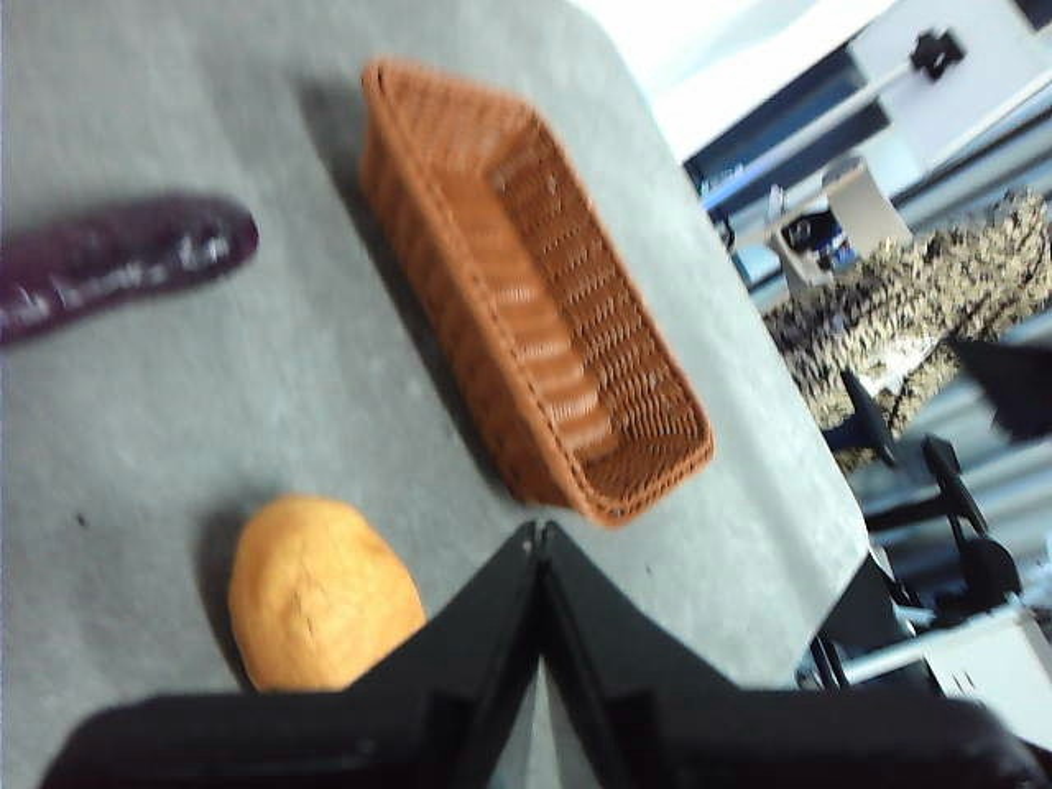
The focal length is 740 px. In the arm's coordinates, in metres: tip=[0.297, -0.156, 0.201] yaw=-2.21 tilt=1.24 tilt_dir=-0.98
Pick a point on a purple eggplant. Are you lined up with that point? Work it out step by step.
Purple eggplant: at (78, 267)
Going straight down, the gripper lands at: (118, 777)
Error right in the image ≈ -0.084 m
Error up in the image ≈ 0.141 m
Image right, in the arm's axes = (cos(yaw), sin(yaw)) = (cos(-2.21), sin(-2.21)) = (-0.597, -0.803)
Image up, in the arm's axes = (-sin(yaw), cos(yaw)) = (0.803, -0.597)
Move = error right * image right + error up * image up = -0.084 * (-0.597, -0.803) + 0.141 * (0.803, -0.597) = (0.163, -0.017) m
Goal = tip + move = (0.297, -0.156) + (0.163, -0.017) = (0.460, -0.173) m
Distance to move = sqrt(0.163^2 + (-0.017)^2) = 0.164 m
Lined up (within 0.02 m)? 0.164 >= 0.02, so no
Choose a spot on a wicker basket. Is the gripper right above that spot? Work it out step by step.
Wicker basket: at (589, 418)
Going straight down, the gripper lands at: (118, 777)
Error right in the image ≈ 0.207 m
Error up in the image ≈ 0.258 m
Image right, in the arm's axes = (cos(yaw), sin(yaw)) = (cos(-2.21), sin(-2.21)) = (-0.597, -0.803)
Image up, in the arm's axes = (-sin(yaw), cos(yaw)) = (0.803, -0.597)
Move = error right * image right + error up * image up = 0.207 * (-0.597, -0.803) + 0.258 * (0.803, -0.597) = (0.084, -0.320) m
Goal = tip + move = (0.297, -0.156) + (0.084, -0.320) = (0.381, -0.476) m
Distance to move = sqrt(0.084^2 + (-0.320)^2) = 0.331 m
Lined up (within 0.02 m)? 0.331 >= 0.02, so no
